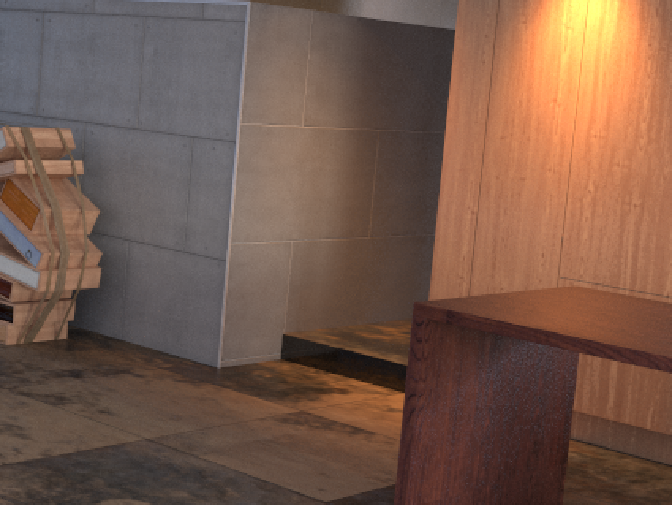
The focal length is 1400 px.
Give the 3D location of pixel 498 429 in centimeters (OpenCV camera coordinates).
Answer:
(64, 70, 562)

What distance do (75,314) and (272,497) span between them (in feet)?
11.8

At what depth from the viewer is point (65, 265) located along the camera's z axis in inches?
325

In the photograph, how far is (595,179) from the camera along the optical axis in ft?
23.5

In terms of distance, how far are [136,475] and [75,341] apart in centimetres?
281

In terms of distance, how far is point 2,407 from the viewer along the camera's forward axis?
6849 mm

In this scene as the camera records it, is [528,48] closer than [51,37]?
Yes

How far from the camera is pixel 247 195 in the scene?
822cm

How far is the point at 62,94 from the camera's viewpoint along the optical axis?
358 inches

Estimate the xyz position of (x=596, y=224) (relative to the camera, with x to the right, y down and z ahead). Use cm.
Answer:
(131, -15, 717)

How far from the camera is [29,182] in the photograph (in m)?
8.43

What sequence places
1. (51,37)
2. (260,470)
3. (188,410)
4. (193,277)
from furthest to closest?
1. (51,37)
2. (193,277)
3. (188,410)
4. (260,470)

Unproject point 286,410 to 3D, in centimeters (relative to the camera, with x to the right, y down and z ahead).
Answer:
(-26, 83, 736)

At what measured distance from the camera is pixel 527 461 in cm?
582

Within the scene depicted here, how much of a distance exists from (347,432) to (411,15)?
3539 millimetres

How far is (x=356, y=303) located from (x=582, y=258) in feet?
7.40

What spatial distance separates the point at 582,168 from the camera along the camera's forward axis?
721 cm

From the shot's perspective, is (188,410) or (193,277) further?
(193,277)

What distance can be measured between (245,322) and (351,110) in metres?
1.53

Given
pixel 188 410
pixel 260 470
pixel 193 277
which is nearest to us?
pixel 260 470

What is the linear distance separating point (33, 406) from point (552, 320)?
9.92 ft

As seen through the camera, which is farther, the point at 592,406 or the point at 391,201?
the point at 391,201

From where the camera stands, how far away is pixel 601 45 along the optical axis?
7.11 metres
